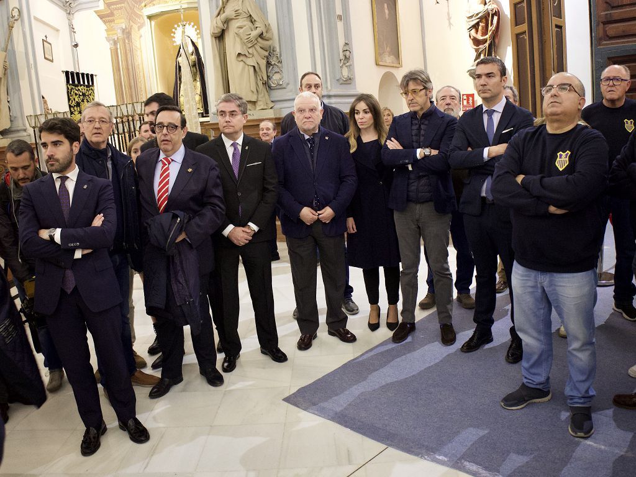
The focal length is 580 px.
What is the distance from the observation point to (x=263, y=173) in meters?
3.65

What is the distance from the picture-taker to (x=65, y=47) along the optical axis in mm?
14547

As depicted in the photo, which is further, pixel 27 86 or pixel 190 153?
pixel 27 86

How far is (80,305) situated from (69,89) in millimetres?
7555

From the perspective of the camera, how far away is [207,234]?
3281mm

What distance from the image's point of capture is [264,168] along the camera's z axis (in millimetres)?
3652

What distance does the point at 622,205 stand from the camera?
13.1 ft

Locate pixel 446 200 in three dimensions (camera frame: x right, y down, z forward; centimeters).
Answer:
(82, -24, 372)

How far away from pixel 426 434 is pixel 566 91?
5.52ft

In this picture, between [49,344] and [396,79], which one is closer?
[49,344]

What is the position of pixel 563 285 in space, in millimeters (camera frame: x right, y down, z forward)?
(1120, 214, 2662)

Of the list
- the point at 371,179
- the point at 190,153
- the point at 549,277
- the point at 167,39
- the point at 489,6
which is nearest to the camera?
the point at 549,277

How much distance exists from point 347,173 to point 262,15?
550cm

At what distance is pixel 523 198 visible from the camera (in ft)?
8.79

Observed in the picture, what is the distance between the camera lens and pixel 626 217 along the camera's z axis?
4016 millimetres

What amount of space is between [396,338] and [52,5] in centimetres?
1396

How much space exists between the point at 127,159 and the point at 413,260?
1936 mm

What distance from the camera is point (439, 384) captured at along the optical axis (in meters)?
3.26

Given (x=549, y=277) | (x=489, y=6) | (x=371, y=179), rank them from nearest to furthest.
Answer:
1. (x=549, y=277)
2. (x=371, y=179)
3. (x=489, y=6)

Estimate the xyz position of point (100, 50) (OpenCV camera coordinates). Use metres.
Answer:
(-5.78, -4.99, 15.45)

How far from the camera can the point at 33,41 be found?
11.8 meters

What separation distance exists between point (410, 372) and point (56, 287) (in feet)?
6.53

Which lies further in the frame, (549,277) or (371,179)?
(371,179)
